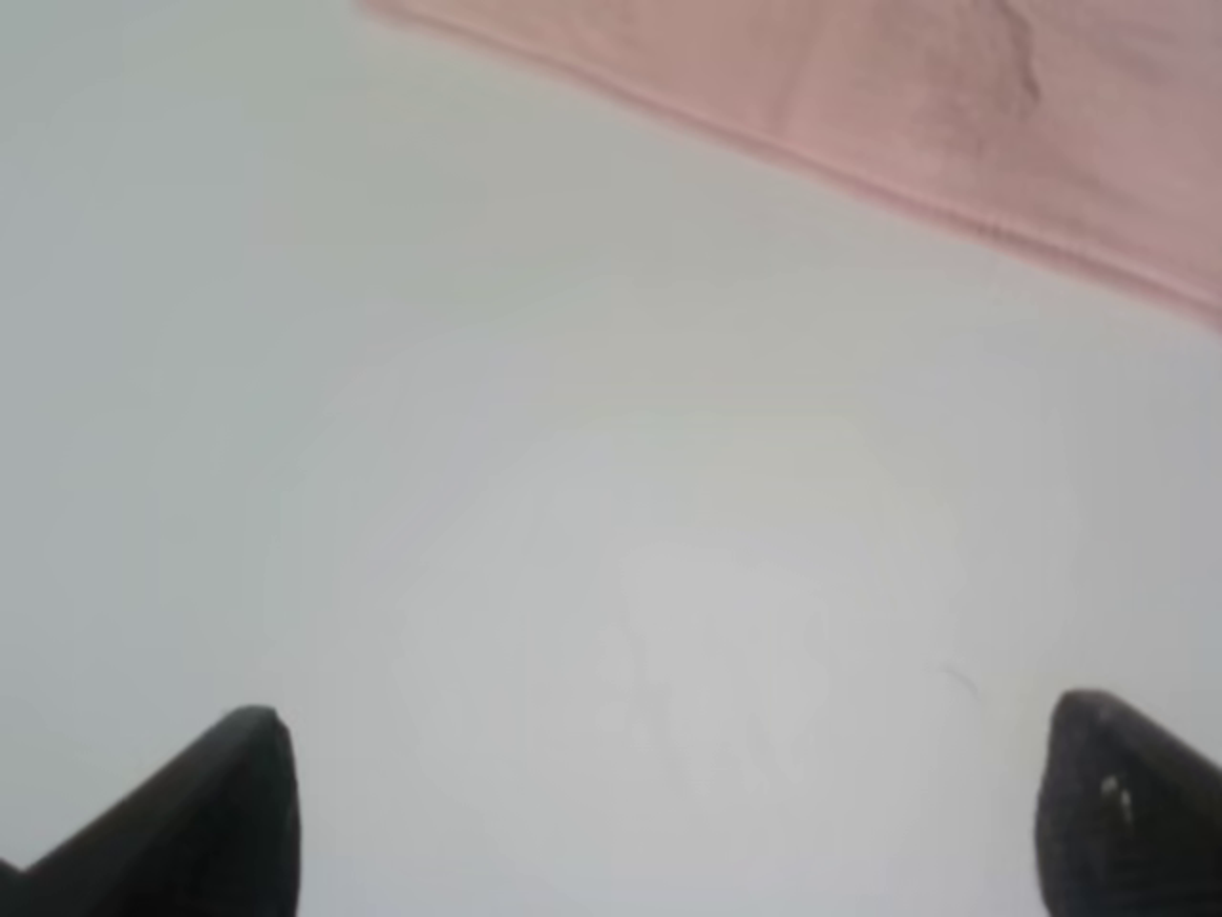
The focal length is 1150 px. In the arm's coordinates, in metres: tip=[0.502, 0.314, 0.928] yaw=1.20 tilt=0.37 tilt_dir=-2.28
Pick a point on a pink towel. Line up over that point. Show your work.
Pink towel: pixel (1045, 125)
Where the gripper would land: (884, 393)
Gap right in the image ≈ 0.031 m
Gap up in the image ≈ 0.063 m
Image right, in the arm's axes = (cos(yaw), sin(yaw)) = (cos(1.20), sin(1.20)) = (0.362, 0.932)
Image up, in the arm's axes = (-sin(yaw), cos(yaw)) = (-0.932, 0.362)
Move = gap right × image right + gap up × image up = 0.031 × (0.362, 0.932) + 0.063 × (-0.932, 0.362) = (-0.047, 0.052) m
Goal = tip + move = (0.502, 0.314) + (-0.047, 0.052) = (0.455, 0.366) m
Distance to move = √((-0.047)² + 0.052²) = 0.070 m
Lined up already (within 0.02 m)? 0.070 ≥ 0.02, so no
